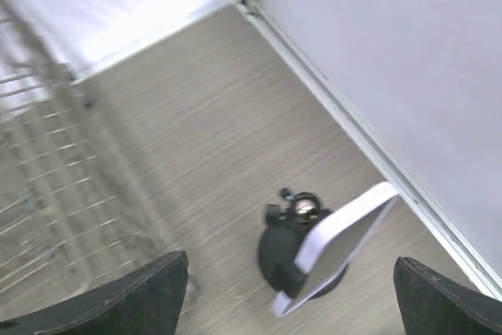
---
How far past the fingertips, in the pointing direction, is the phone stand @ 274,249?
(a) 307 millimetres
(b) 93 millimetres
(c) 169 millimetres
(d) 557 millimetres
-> (c) 169 millimetres
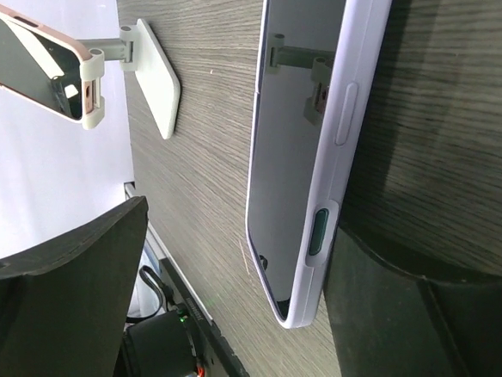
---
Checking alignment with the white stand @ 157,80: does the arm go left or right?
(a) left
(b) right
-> (a) left
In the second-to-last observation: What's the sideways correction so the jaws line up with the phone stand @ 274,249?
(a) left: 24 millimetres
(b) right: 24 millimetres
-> (a) left: 24 millimetres
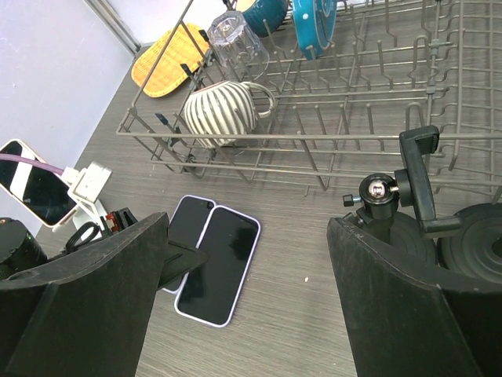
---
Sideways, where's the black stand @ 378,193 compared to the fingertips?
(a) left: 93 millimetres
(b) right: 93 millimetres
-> (b) right: 93 millimetres
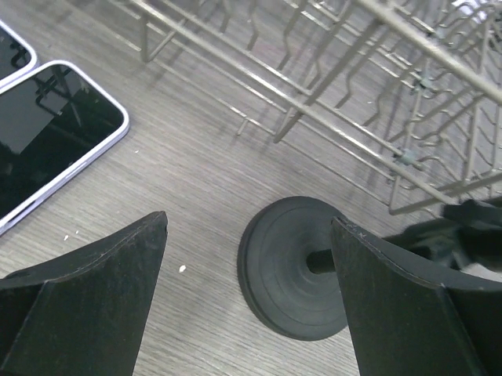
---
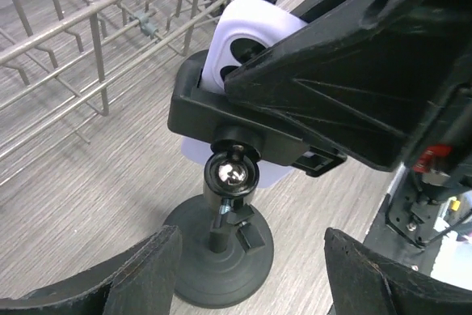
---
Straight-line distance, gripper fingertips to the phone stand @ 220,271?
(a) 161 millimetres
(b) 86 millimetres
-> (a) 161 millimetres
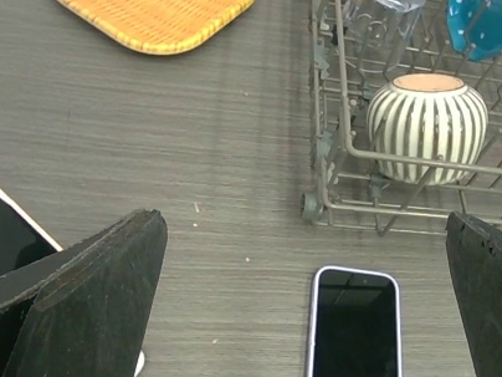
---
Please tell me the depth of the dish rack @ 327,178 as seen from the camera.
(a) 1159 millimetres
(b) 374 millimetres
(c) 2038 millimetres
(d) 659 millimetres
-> (b) 374 millimetres
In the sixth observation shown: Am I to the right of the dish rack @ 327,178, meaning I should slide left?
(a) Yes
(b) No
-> (b) No
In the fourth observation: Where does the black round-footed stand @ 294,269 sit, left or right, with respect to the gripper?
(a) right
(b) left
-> (a) right
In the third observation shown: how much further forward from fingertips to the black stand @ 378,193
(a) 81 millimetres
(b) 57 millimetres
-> (b) 57 millimetres
